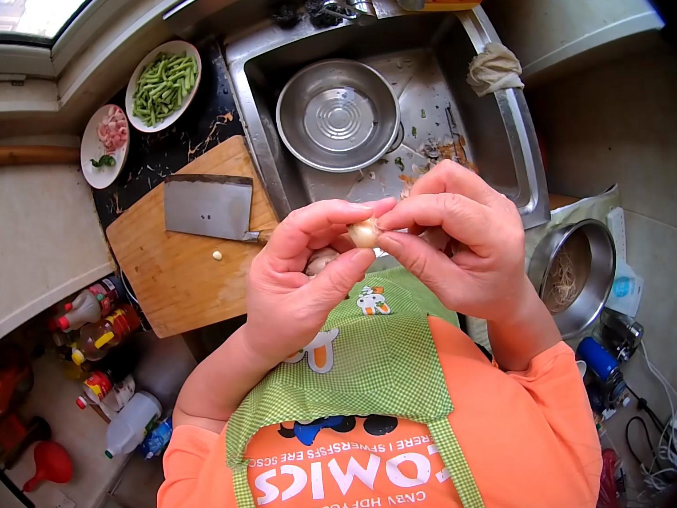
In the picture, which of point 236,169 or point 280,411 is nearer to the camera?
point 280,411

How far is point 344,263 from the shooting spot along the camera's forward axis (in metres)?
0.164

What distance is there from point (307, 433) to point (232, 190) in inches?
15.41

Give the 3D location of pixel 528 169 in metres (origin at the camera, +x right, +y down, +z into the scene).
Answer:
(0.388, -0.174, 0.438)

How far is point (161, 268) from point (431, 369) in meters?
0.550

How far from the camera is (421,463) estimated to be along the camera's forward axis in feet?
0.498

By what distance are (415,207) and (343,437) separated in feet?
0.569

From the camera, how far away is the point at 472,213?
0.408 ft

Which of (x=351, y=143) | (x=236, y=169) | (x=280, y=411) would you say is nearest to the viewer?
(x=280, y=411)

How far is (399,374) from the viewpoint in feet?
0.708

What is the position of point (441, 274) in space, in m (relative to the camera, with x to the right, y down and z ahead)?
(0.059, 0.011, 0.149)

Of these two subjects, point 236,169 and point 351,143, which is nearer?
point 236,169

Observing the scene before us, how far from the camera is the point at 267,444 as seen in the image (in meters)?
0.187

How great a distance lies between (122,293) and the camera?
20.73 inches

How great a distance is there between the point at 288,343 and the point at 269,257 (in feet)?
0.190

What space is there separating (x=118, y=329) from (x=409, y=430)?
66.1 cm

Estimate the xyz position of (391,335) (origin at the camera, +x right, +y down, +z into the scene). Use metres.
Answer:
(0.052, 0.078, 0.252)

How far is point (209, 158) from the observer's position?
1.416ft

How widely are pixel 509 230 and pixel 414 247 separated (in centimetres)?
5.5

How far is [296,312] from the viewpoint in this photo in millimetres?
164

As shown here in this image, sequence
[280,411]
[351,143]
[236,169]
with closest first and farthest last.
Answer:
[280,411] → [236,169] → [351,143]

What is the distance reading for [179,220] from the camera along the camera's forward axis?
18.33 inches
